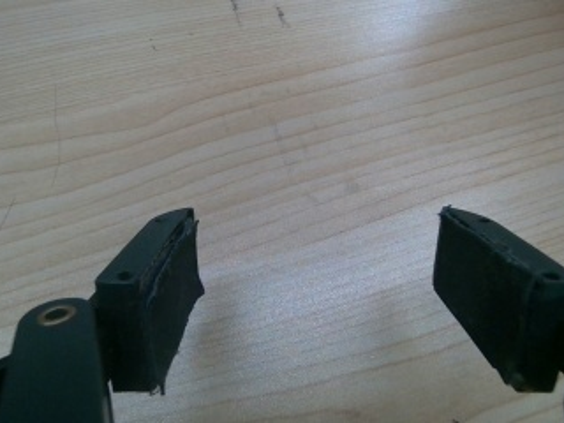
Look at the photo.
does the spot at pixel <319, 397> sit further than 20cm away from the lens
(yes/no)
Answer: No
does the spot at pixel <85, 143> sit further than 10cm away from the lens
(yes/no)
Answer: Yes
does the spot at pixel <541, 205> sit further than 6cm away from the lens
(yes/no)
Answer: Yes
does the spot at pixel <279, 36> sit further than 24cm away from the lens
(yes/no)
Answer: No
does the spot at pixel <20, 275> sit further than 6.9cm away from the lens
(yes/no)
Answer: Yes
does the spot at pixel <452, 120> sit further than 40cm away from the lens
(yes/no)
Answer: No
